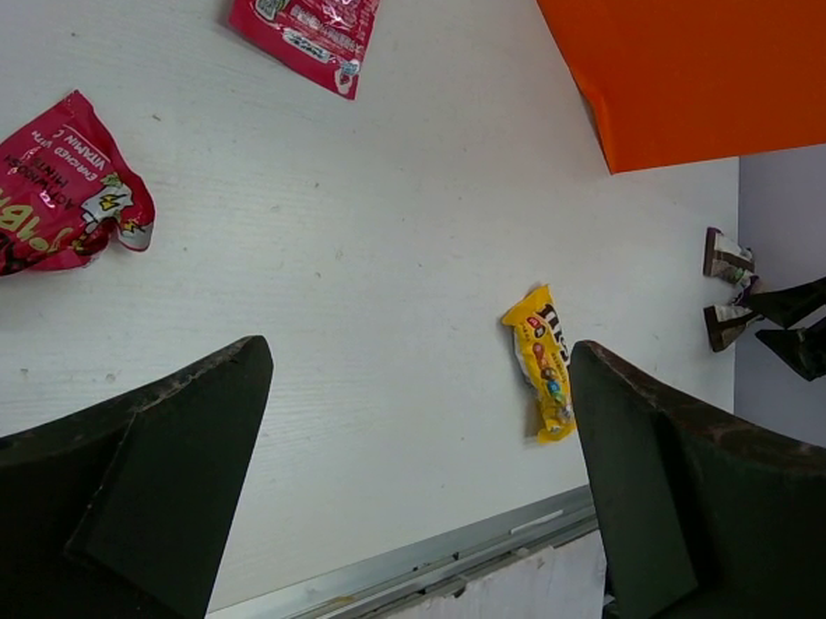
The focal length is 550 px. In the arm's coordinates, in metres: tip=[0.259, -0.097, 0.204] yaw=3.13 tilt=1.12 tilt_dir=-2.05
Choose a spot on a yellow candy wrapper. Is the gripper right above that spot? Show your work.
Yellow candy wrapper: at (542, 361)
Spot straight below the gripper: (185, 332)
Offset right in the image ~ 0.273 m
Offset up in the image ~ -0.029 m
Image right, in the arm's axes = (cos(yaw), sin(yaw)) = (cos(3.13), sin(3.13)) = (-1.000, 0.012)
Image up, in the arm's axes = (-sin(yaw), cos(yaw)) = (-0.012, -1.000)
Move = offset right * image right + offset up * image up = 0.273 * (-1.000, 0.012) + (-0.029) * (-0.012, -1.000) = (-0.273, 0.032) m
Goal = tip + move = (0.259, -0.097) + (-0.273, 0.032) = (-0.014, -0.065) m
Distance to move = sqrt((-0.273)**2 + 0.032**2) = 0.275 m
Lined up (within 0.02 m)? 0.275 >= 0.02, so no
